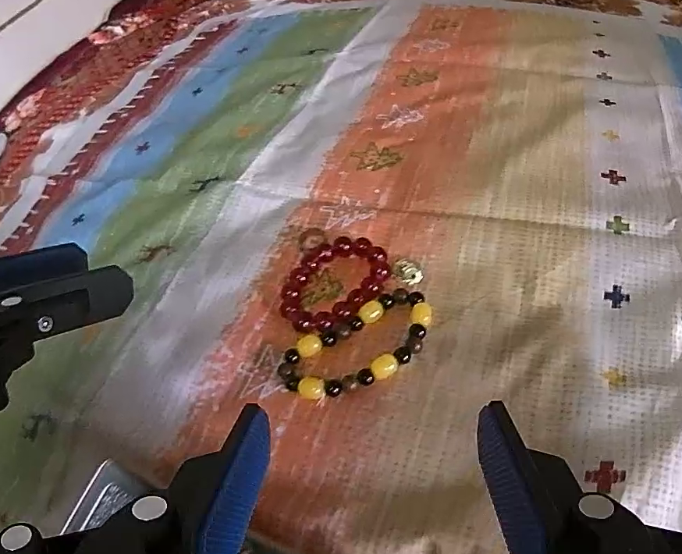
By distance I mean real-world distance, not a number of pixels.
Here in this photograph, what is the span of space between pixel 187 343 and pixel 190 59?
50.3 cm

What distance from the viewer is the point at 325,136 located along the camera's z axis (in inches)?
16.47

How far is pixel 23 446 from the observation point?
26.1cm

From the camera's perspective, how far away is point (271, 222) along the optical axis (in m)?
0.36

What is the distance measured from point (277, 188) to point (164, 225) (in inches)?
3.96

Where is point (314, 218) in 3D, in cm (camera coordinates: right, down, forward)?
(-1.9, -4.3, 35.2)

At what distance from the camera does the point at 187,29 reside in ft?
2.39

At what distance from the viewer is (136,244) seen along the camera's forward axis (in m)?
0.38

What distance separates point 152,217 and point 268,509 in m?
0.28

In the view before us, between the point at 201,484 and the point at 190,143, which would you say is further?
the point at 190,143

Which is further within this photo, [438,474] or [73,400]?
[73,400]

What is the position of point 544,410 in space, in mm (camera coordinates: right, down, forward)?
(103, 68, 221)

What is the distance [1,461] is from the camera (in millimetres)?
257

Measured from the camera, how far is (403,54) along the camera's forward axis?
0.49 meters

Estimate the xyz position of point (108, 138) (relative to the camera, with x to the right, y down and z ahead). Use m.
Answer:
(-0.290, -0.173, 0.529)

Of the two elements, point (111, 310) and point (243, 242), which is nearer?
point (111, 310)

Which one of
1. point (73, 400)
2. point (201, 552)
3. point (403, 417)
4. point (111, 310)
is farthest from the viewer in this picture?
point (73, 400)

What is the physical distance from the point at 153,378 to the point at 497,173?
279 mm

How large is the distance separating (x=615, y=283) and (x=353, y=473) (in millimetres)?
188

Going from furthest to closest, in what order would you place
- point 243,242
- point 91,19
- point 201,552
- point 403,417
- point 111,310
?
point 91,19, point 243,242, point 403,417, point 111,310, point 201,552

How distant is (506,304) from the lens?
268 millimetres

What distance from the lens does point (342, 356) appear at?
0.893ft

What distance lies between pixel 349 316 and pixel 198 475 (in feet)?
0.66
